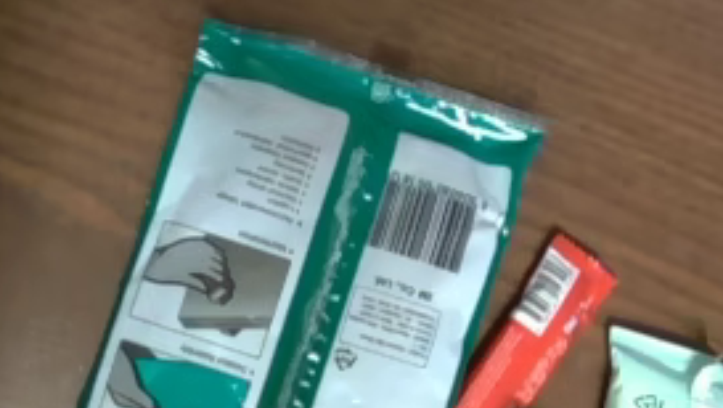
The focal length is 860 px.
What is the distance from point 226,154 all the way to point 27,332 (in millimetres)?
103

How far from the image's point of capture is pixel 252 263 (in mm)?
319

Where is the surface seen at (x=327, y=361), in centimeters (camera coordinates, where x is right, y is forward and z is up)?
(-1.4, 32.0, -5.9)

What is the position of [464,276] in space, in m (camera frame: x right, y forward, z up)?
(0.038, 0.335, -0.028)

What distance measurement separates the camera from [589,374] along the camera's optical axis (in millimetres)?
362

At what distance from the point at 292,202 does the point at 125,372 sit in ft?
0.291

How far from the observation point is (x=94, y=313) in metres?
0.323

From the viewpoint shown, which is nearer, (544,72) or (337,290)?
(337,290)

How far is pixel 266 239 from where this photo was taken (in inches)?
12.66

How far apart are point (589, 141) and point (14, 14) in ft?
0.778

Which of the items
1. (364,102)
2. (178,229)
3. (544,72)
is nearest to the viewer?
(178,229)

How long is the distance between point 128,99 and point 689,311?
0.246 m

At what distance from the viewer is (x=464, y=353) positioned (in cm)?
33.3

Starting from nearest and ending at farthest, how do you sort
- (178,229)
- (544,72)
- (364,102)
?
(178,229) < (364,102) < (544,72)

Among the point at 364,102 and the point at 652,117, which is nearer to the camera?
the point at 364,102

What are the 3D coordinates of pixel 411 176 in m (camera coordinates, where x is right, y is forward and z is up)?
(0.018, 0.337, 0.010)

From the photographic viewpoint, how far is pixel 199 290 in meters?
0.315

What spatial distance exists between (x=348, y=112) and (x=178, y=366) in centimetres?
11.6

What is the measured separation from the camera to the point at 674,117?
38.3 cm

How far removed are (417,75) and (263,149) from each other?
7.5 centimetres

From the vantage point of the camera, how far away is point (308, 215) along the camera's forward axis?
0.326 m

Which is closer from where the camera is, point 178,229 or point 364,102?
point 178,229

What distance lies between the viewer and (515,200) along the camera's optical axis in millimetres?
345
